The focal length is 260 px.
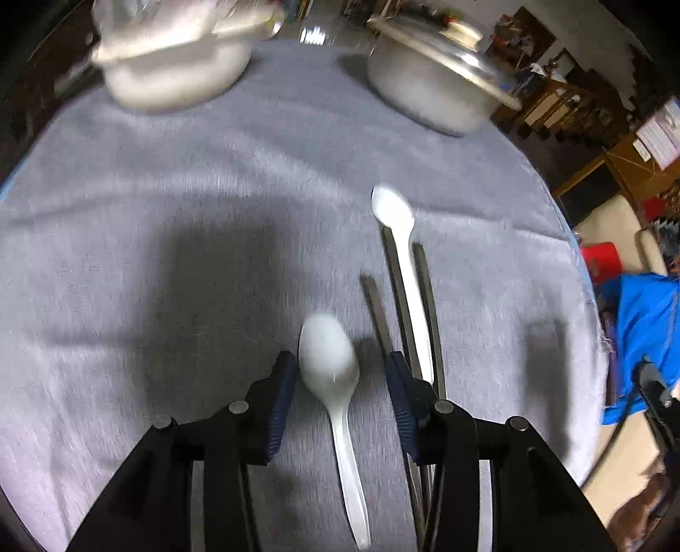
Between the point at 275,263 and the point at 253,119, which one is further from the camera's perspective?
the point at 253,119

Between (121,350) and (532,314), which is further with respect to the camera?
(532,314)

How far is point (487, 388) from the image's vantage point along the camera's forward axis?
0.166 meters

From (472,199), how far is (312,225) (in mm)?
182

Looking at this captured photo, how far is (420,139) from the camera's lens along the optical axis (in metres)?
0.250

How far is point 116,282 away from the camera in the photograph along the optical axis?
114mm

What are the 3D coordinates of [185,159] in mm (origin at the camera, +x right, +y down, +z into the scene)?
(-117, -100, 155)

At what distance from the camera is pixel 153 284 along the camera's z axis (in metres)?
0.122

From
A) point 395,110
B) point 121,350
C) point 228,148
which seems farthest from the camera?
point 395,110

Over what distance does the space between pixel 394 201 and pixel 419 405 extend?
0.157 metres

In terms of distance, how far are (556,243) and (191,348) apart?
1.493 ft

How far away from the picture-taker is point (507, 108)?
1955mm

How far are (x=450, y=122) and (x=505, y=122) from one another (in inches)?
118.34

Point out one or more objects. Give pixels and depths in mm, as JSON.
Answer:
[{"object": "white plastic spoon", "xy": [331, 364], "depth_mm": 131}, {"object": "grey cloth", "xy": [169, 220], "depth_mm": 137}]

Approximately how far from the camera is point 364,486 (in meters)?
0.119

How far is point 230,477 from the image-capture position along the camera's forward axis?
0.048 m

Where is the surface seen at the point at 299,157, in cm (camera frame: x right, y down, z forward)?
(-3.1, -10.6, 18.5)

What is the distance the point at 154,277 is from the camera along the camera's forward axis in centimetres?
12.4
